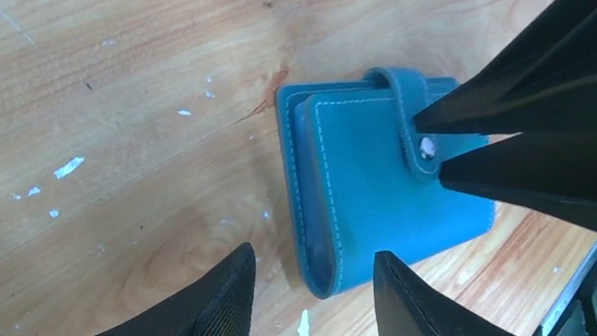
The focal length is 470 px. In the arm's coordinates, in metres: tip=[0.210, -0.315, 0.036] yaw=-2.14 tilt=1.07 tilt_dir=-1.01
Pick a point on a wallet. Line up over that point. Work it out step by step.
Wallet: at (372, 204)
Spot straight below the gripper: (269, 254)
Error right in the picture ≈ 0.029 m
Error up in the picture ≈ 0.019 m
Picture right, in the arm's axes = (cos(yaw), sin(yaw)) = (cos(-2.14), sin(-2.14)) = (-0.539, -0.842)
Picture up, in the arm's axes = (-sin(yaw), cos(yaw)) = (0.842, -0.539)
Move = error right · picture right + error up · picture up = 0.029 · (-0.539, -0.842) + 0.019 · (0.842, -0.539) = (0.000, -0.035) m
Target = tip + move = (0.210, -0.315) + (0.000, -0.035) = (0.210, -0.350) m
Length of the move = √(0.000² + (-0.035)²) = 0.035 m
Lined up to begin with (within 0.02 m)? 0.035 ≥ 0.02, so no
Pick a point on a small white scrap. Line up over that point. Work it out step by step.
Small white scrap: at (63, 171)
Spot straight below the gripper: (269, 254)
Error right in the picture ≈ -0.068 m
Error up in the picture ≈ 0.025 m
Picture right, in the arm's axes = (cos(yaw), sin(yaw)) = (cos(-2.14), sin(-2.14)) = (-0.539, -0.842)
Picture up, in the arm's axes = (-sin(yaw), cos(yaw)) = (0.842, -0.539)
Move = error right · picture right + error up · picture up = -0.068 · (-0.539, -0.842) + 0.025 · (0.842, -0.539) = (0.058, 0.044) m
Target = tip + move = (0.210, -0.315) + (0.058, 0.044) = (0.268, -0.271) m
Length of the move = √(0.058² + 0.044²) = 0.073 m
Lined up to begin with (within 0.02 m)? 0.073 ≥ 0.02, so no
